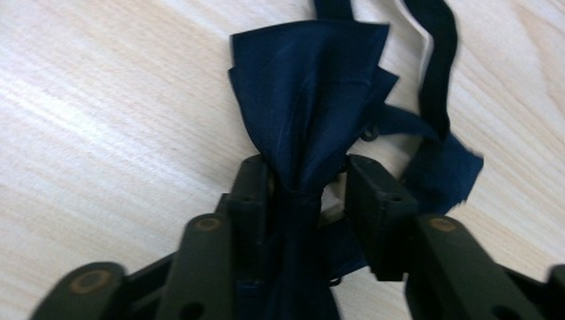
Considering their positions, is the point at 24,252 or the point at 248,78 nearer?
the point at 248,78

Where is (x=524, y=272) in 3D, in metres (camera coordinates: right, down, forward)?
(0.114, 0.053, 0.136)

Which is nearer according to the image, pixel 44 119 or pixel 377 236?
pixel 377 236

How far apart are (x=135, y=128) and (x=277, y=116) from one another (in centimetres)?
5.2

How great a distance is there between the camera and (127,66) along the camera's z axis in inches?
3.77

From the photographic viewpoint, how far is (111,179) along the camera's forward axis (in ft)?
0.338

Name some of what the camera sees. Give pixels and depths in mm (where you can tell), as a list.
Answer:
- navy bow tie [309,94]
- black strap [437,60]: 96 mm

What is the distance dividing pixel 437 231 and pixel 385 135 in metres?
0.040

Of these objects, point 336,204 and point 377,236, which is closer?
point 377,236

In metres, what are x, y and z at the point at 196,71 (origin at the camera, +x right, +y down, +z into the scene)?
(-0.029, -0.030, 0.099)

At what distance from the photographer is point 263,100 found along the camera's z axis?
0.281 feet

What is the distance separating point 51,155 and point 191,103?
5.1cm

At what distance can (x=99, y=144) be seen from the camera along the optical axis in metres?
0.100

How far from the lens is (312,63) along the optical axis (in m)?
0.085

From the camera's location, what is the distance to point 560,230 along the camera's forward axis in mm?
133

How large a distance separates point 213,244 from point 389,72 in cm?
7.1

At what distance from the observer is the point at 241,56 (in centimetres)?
8.3

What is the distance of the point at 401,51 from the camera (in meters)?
0.092
